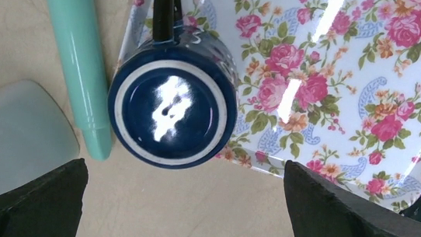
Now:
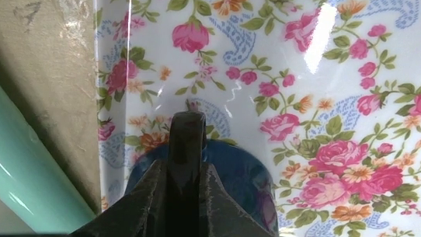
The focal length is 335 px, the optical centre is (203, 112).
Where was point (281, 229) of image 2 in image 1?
[240, 135]
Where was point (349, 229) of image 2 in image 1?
[291, 142]
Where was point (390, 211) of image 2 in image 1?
[320, 124]
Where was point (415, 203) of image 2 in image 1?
[337, 118]
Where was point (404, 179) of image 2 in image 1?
[328, 90]
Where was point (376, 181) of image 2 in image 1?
[309, 88]
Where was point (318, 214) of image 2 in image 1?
[269, 120]
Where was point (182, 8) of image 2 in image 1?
out of view
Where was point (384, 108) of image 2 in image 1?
[313, 20]
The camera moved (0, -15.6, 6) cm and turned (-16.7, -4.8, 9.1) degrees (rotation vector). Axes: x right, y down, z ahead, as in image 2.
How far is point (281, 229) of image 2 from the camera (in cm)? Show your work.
Same point in image 1: (240, 135)
Lens distortion: small
Without the rotation = (240, 135) rotated by (16.7, 4.8, -9.1) degrees = (265, 27)
Shift in y = 27 − 229 = -202 px
Pixels from centre = 27 − 112 = -85 px
Depth = (focal length × move down − pixels from centre × move ahead) ÷ shift = (335 × (-15.6) − (-85) × 6) ÷ (-202) = (-5226 − (-510)) ÷ (-202) = -4716 ÷ (-202) = 23.3 cm
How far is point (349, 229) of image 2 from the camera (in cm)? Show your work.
Same point in image 1: (291, 142)
Lens distortion: small
Without the rotation = (291, 142) rotated by (16.7, 4.8, -9.1) degrees = (320, 26)
Shift in y = 26 − 229 = -203 px
Pixels from centre = 26 − 112 = -86 px
Depth = (focal length × move down − pixels from centre × move ahead) ÷ shift = (335 × (-15.6) − (-86) × 6) ÷ (-203) = (-5226 − (-516)) ÷ (-203) = -4710 ÷ (-203) = 23.2 cm
